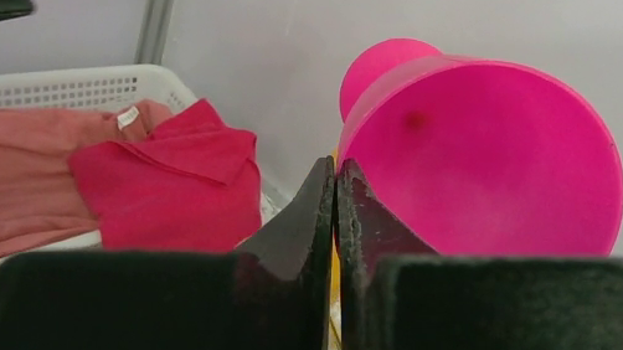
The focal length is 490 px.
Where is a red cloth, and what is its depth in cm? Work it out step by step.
Position in the image: (180, 189)
Endpoints: (100, 222), (254, 159)
Size in the image = sqrt((254 - 100)**2 + (222 - 159)**2) = 166 px
Physical size ~ 18.2 cm
Distance from the camera = focal length * physical size / size in the image = 490 * 18.2 / 166 = 53.7 cm
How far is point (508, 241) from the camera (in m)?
0.170
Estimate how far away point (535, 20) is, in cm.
49.5
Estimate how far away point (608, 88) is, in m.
0.477
